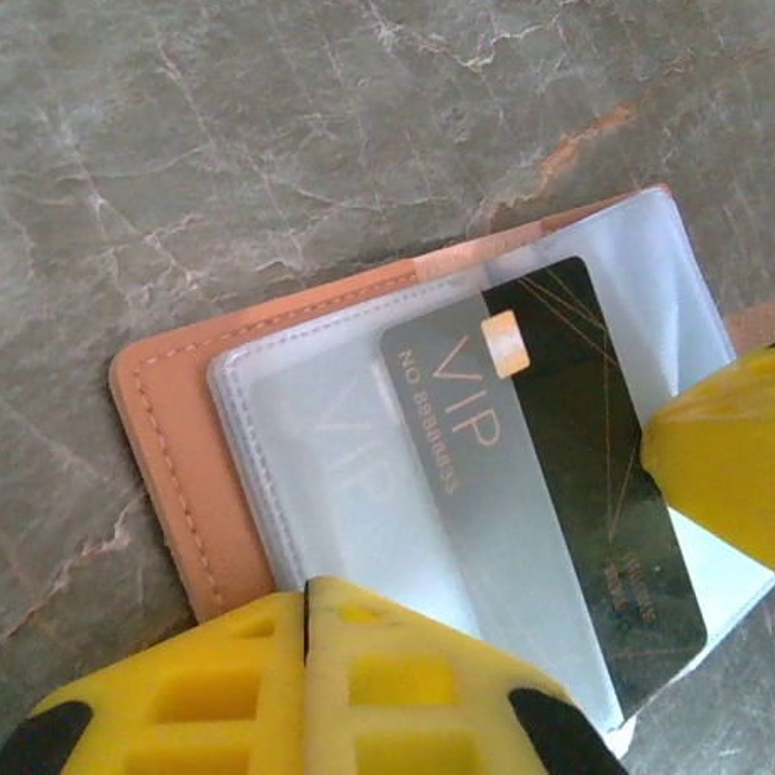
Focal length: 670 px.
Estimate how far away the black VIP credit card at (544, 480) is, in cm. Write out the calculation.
Physical size ≈ 8.3 cm
Edge pixels: (478, 296), (627, 712)
Size in pixels = √((627 - 478)² + (712 - 296)²) = 442 px
Depth = focal length · physical size / size in pixels = 670 · 8.3 / 442 = 12.6 cm
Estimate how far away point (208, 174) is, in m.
0.106
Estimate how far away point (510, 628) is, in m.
0.113
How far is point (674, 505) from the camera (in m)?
0.130
